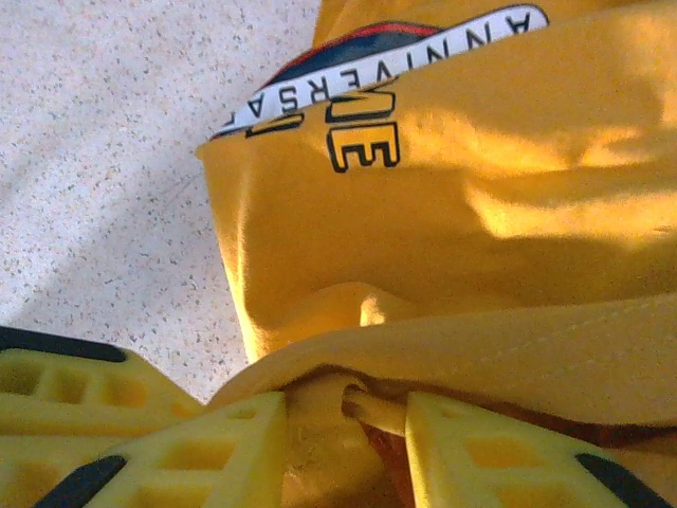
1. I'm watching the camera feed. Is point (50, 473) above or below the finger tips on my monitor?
Below
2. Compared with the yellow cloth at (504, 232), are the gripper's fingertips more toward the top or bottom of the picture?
Bottom
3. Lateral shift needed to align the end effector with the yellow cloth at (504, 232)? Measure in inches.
2.2 inches right
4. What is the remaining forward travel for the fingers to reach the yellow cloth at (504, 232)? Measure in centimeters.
About 6.8 centimeters
